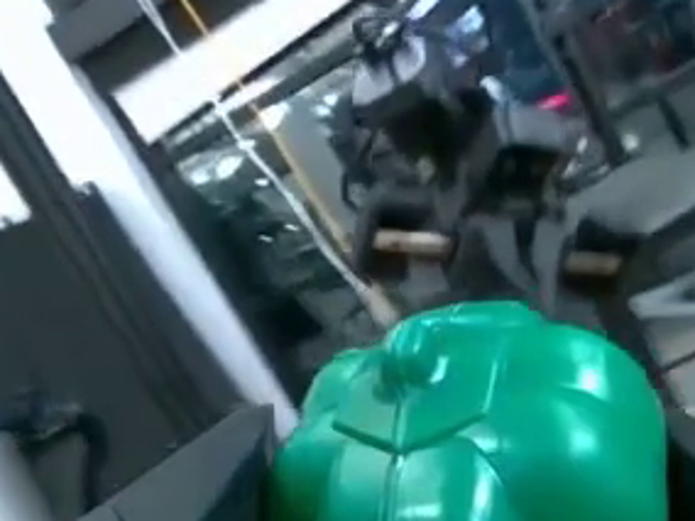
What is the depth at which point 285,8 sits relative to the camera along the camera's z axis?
11.710 feet

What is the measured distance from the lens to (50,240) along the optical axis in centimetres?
73.7

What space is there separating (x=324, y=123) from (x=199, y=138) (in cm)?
59.2

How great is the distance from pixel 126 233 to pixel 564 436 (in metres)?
3.703

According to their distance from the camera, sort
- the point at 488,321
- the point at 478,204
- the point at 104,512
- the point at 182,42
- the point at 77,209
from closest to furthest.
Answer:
the point at 104,512
the point at 488,321
the point at 478,204
the point at 77,209
the point at 182,42

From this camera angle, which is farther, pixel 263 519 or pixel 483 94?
pixel 483 94

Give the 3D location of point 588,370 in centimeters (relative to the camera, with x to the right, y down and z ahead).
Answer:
(2.8, 1.3, 9.1)

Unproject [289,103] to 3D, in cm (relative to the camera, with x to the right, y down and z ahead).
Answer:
(-25.7, -71.4, 370.1)

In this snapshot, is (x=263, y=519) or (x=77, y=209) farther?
(x=77, y=209)

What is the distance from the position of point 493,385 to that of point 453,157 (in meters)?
0.439

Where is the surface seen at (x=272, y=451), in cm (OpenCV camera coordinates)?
(-0.9, 2.3, 9.7)

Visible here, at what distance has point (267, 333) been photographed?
3.963 meters

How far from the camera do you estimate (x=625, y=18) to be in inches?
134.90

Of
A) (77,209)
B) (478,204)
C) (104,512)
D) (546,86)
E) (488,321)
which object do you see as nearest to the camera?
(104,512)

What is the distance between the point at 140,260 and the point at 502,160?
3313 mm

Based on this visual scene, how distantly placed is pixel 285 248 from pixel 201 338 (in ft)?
1.961

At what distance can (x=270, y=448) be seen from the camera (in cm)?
9.5

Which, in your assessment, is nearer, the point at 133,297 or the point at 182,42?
the point at 133,297

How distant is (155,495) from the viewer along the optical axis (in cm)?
7.8

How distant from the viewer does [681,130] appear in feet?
11.343

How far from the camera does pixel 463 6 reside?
1361mm

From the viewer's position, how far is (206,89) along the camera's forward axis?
369.6 cm
